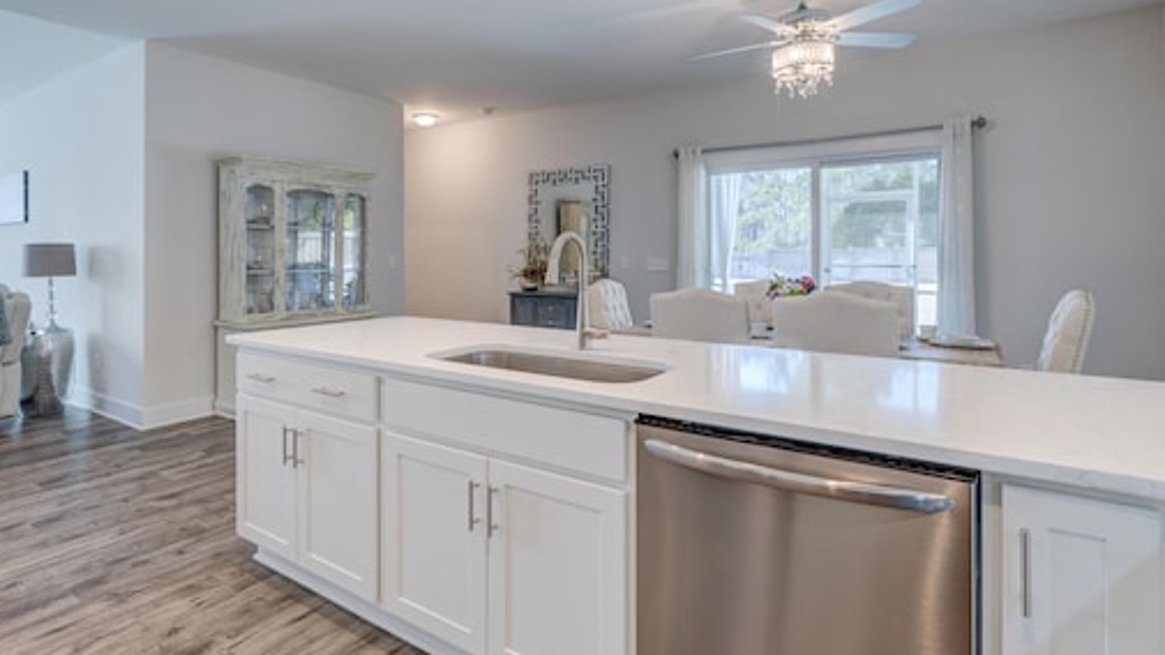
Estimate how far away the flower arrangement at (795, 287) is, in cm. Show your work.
Edge pixels: (767, 287), (818, 286)
Physical span ~ 31.7 cm
Span in the image = sqrt((818 - 767)**2 + (287 - 286)**2) = 51 px
Focal length ~ 650 px
Depth = focal length * physical span / span in the image = 650 * 31.7 / 51 = 404.0 cm
